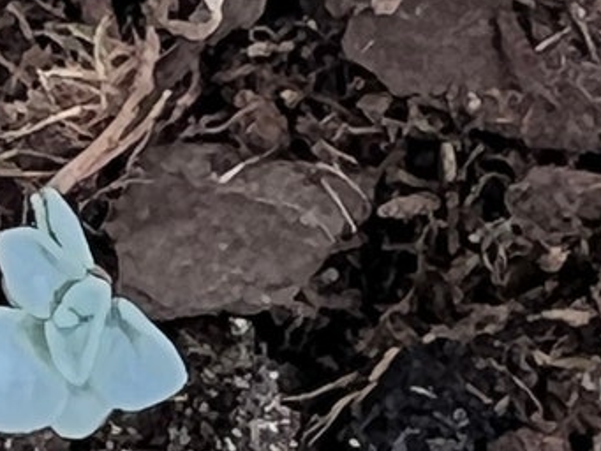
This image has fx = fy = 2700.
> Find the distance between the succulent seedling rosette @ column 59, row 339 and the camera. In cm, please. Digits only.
18.5
